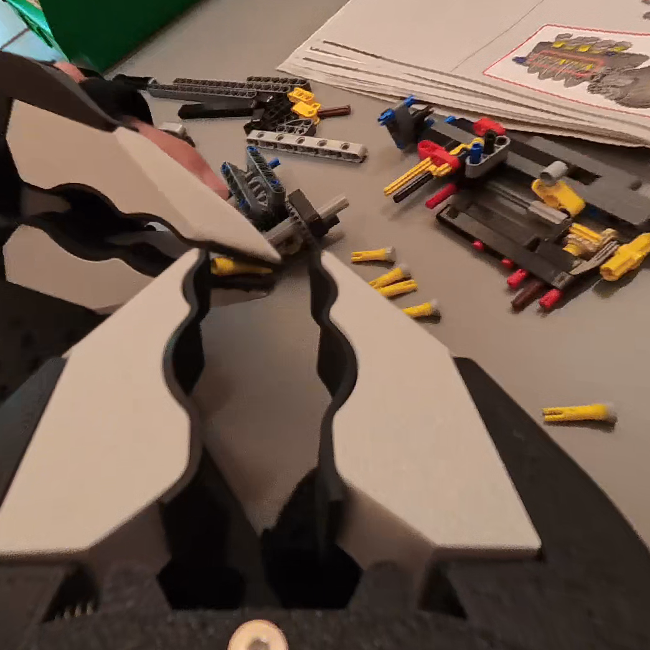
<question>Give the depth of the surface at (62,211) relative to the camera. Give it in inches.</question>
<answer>6.9 inches</answer>
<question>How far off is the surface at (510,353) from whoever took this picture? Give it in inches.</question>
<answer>8.4 inches</answer>
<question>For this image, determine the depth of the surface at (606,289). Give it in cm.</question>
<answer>21.7 centimetres</answer>
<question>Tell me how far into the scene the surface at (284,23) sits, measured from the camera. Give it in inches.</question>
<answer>15.8 inches</answer>
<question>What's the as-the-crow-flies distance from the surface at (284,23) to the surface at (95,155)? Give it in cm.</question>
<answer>32.1 centimetres</answer>
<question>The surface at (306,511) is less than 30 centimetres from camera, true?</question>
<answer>yes</answer>
